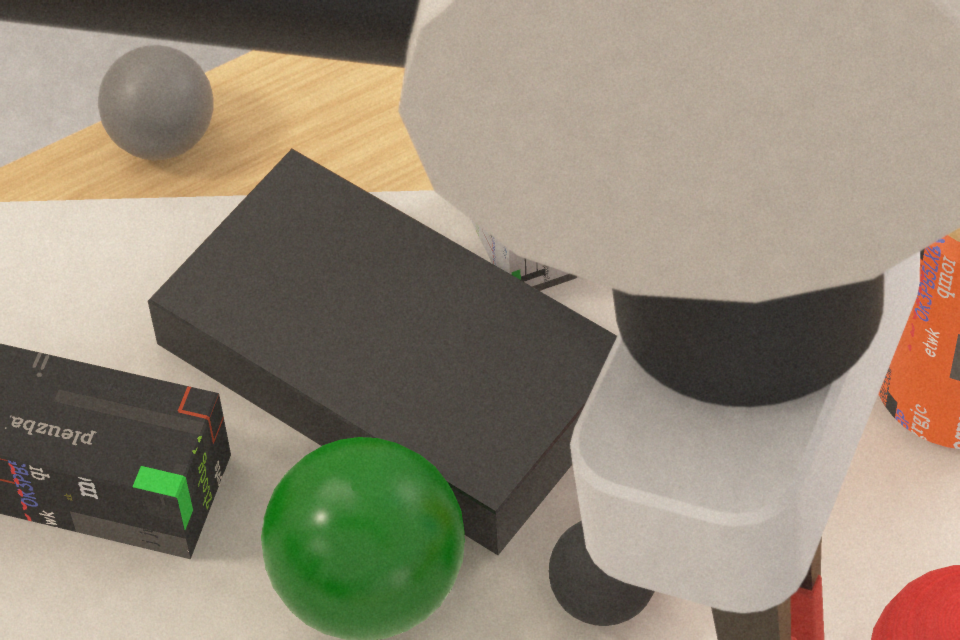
what is distance of the box near column 386, row 339 to the camera
No need to be exact.

969 mm

Check: the ball near column 155, row 102 nearer than 2000 mm to camera?

yes

Of the two, the point at column 565, row 29 and the point at column 470, row 477, which one is farther back?

the point at column 470, row 477

